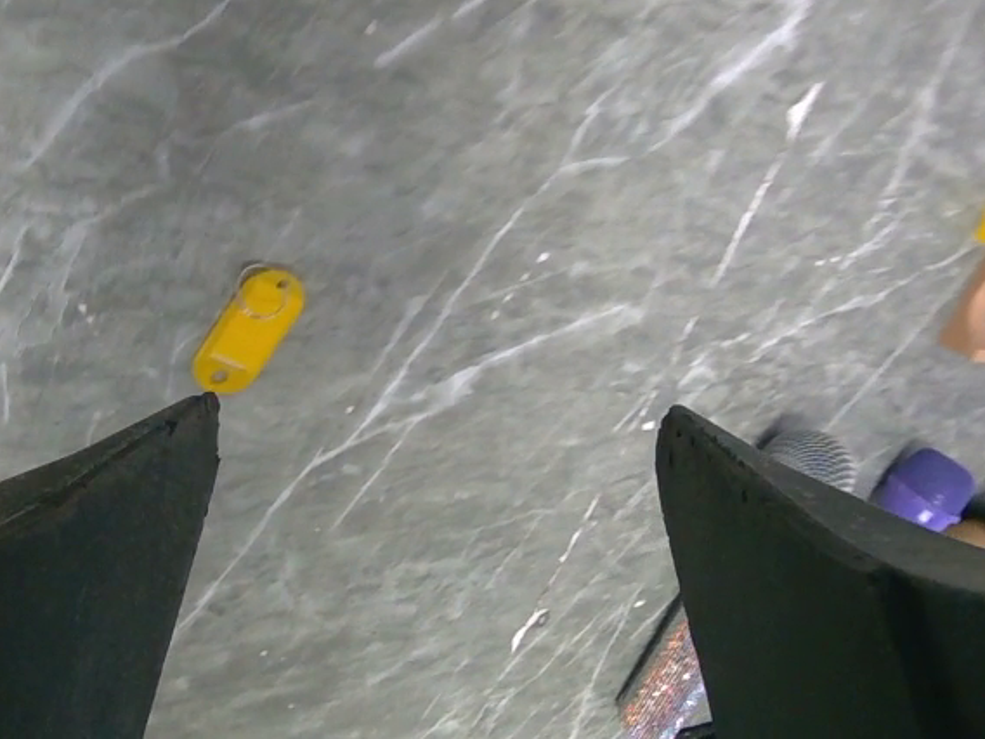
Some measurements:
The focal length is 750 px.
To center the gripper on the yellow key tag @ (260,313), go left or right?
Easy: left.
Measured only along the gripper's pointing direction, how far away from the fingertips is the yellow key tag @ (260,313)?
Looks like 0.077 m.
